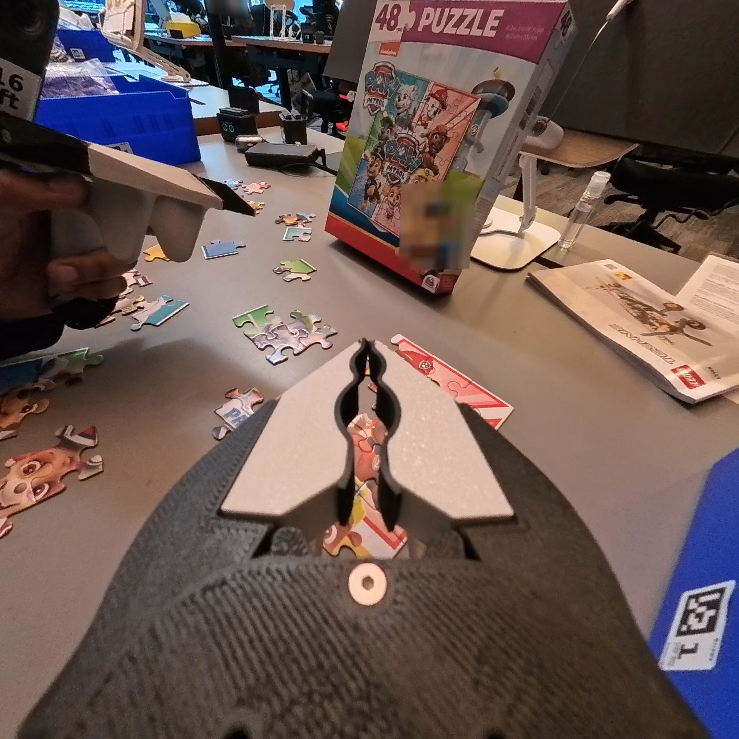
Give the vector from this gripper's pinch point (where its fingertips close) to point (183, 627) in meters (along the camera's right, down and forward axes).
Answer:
(-0.027, 0.052, -0.108)

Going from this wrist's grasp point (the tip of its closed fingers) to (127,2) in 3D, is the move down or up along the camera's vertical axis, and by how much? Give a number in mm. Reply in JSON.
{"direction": "up", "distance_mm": 1013}

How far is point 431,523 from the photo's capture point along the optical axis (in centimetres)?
6.7

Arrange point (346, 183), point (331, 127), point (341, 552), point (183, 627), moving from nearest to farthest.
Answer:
point (183, 627)
point (341, 552)
point (346, 183)
point (331, 127)

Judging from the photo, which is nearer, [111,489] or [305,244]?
[111,489]

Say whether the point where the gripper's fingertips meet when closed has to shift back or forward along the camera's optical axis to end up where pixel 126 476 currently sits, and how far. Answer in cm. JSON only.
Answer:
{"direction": "forward", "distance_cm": 3.9}

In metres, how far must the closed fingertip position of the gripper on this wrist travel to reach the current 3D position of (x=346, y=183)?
0.29

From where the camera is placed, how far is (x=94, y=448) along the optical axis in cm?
20.4

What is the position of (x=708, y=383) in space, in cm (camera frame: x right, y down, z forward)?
(27.9, 1.2, 25.5)

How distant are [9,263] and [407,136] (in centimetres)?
32.2

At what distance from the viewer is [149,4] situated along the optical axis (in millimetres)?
3244

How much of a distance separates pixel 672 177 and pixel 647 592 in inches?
78.61

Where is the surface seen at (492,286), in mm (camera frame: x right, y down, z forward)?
(140, -95, 354)

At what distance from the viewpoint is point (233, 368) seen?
255 millimetres

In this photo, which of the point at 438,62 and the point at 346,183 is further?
the point at 346,183

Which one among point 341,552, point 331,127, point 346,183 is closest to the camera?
point 341,552

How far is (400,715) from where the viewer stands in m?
0.04

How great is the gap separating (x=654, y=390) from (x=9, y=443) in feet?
1.57

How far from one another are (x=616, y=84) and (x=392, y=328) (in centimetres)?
25.4

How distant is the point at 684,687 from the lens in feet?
0.37

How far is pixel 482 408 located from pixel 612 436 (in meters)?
0.09

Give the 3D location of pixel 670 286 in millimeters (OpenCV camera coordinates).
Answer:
(359, -98, 370)

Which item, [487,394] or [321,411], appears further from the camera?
[487,394]

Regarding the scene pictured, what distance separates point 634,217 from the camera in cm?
228.7

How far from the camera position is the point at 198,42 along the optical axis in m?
2.94

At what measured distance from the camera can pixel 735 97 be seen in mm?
204

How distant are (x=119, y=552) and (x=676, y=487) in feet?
1.10
